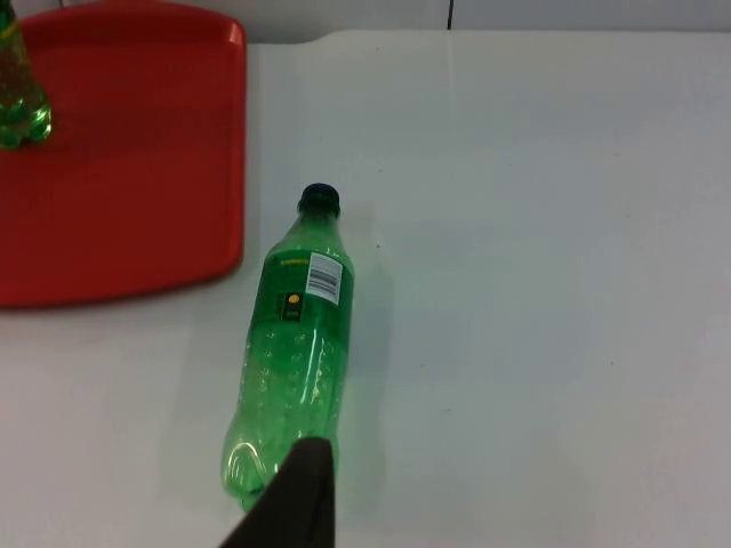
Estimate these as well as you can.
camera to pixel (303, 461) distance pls around 10 cm
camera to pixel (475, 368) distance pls around 46 cm
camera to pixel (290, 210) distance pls around 55 cm
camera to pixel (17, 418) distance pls around 44 cm
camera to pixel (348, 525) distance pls around 39 cm
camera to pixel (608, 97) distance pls around 65 cm
